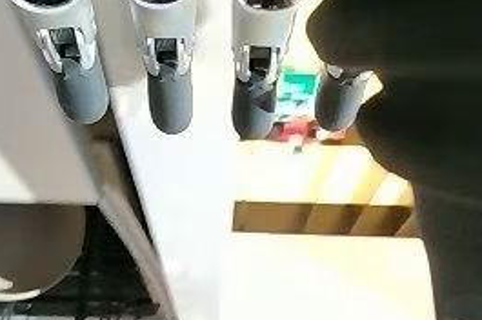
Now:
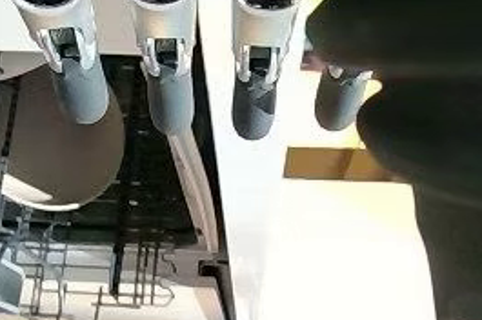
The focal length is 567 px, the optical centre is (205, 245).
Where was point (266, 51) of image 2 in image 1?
on the gripper
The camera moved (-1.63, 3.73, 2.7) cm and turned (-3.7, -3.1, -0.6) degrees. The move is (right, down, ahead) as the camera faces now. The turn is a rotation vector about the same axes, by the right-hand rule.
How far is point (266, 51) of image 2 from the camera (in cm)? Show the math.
In image 1: it moves with the camera, so can't triangulate
Estimated depth ≈ 15.6 cm
